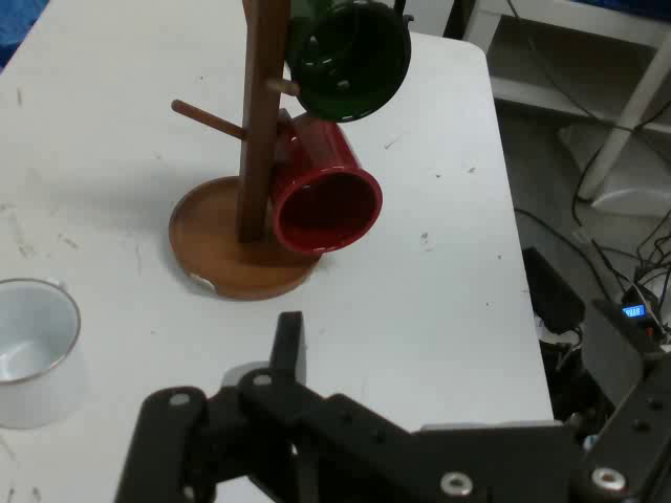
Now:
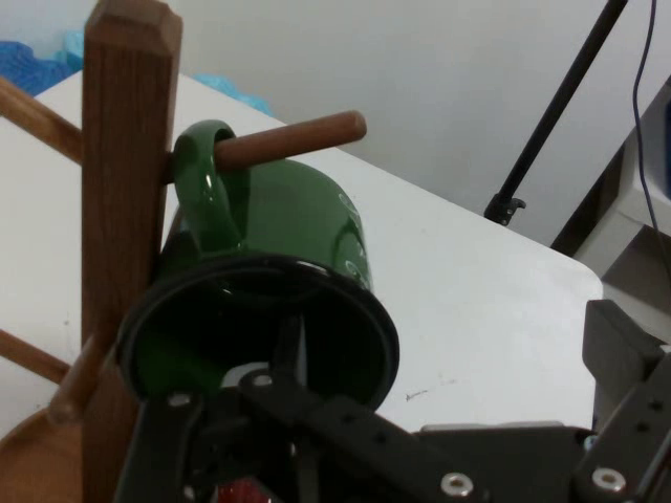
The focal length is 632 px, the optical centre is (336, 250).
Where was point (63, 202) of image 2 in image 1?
[106, 88]
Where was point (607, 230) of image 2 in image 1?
[475, 28]
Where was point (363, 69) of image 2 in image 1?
out of view
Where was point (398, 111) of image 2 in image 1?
out of view
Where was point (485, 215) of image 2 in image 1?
hidden
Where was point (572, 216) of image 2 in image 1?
[445, 30]
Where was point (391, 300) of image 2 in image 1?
hidden
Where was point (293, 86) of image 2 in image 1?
out of view
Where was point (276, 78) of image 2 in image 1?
out of view
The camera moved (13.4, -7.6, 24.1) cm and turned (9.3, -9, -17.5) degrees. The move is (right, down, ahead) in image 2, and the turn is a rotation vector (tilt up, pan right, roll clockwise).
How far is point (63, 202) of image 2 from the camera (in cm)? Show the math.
Same point in image 1: (106, 88)
Lens distortion: small
Corrected for the turn = (106, 88) rotated by (-9.3, 9, 17.5) degrees = (257, 154)
Shift in x = 257 - 63 = 194 px
Pixels from centre = 257 - 336 = -79 px
Depth = (focal length * move right - pixels from centre * move ahead) / shift = (632 * 13.4 - (-79) * 24.1) / 194 = (8468.8 - (-1903.9)) / 194 = 10372.7 / 194 = 53.5 cm
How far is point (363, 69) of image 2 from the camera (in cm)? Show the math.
Same point in image 1: out of view, so can't triangulate
Depth by eye ≈ 101.5 cm
